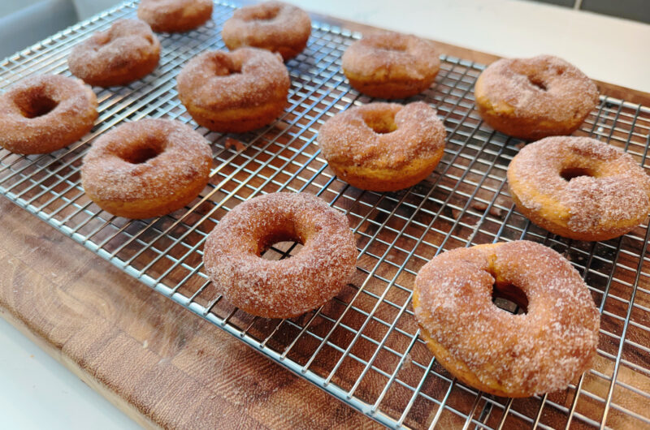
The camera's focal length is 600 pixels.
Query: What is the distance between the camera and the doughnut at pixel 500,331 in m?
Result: 0.234m
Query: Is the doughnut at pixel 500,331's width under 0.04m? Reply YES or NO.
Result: NO
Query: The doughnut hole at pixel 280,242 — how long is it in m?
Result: 0.022m
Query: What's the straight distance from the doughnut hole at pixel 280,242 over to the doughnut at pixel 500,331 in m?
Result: 0.115m
